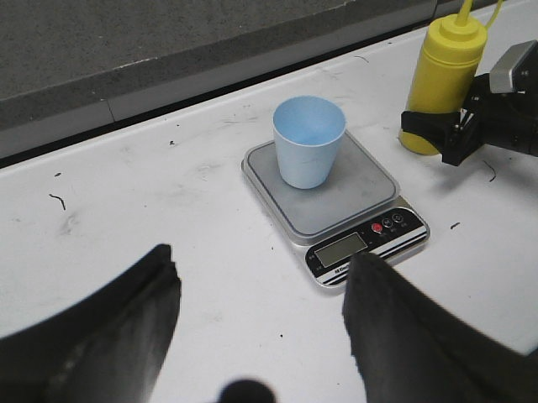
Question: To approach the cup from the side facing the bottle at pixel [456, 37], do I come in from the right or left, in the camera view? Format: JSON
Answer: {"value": "right"}

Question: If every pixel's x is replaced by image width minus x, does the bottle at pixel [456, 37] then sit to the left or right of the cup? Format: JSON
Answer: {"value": "left"}

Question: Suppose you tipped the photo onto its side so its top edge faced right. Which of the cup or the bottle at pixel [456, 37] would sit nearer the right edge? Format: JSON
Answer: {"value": "the bottle"}

